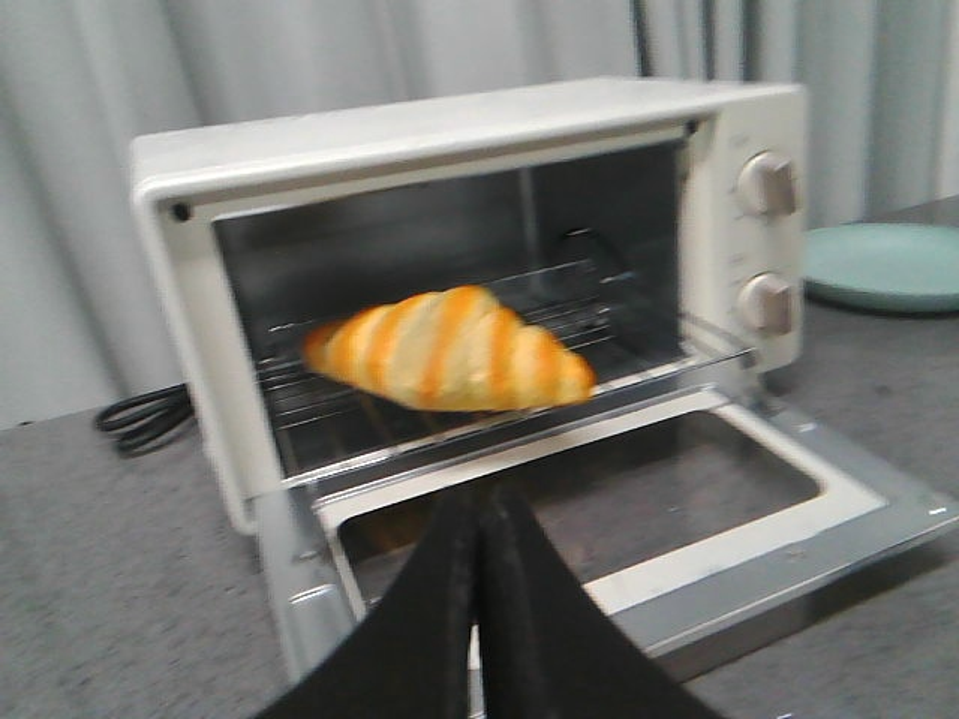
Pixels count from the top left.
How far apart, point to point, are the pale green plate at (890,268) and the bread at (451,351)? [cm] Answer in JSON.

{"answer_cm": 49.5}

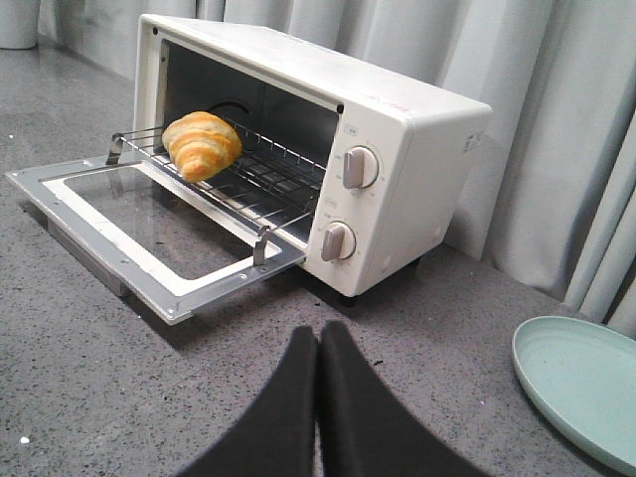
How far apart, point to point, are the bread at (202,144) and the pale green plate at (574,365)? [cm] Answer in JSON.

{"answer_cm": 44.3}

